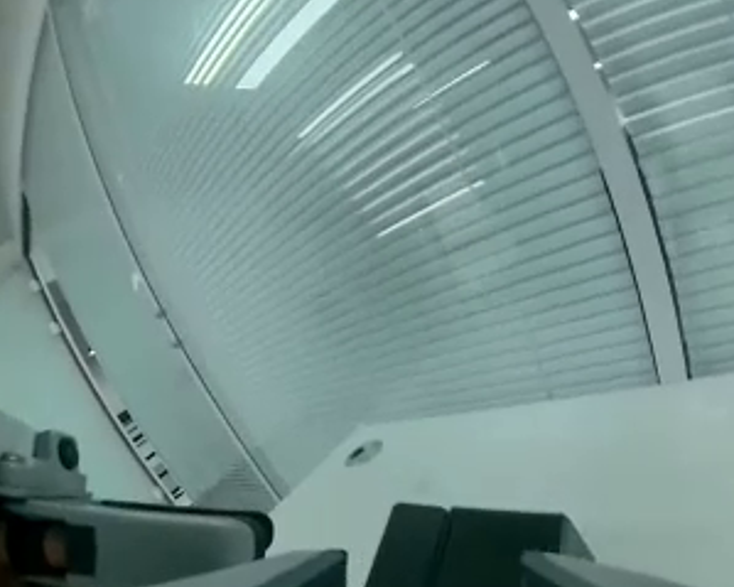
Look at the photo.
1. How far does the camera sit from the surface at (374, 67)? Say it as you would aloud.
Nineteen inches.
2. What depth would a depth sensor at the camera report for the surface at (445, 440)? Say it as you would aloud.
Eighteen inches.
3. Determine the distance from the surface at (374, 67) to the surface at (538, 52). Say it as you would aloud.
Eight inches.
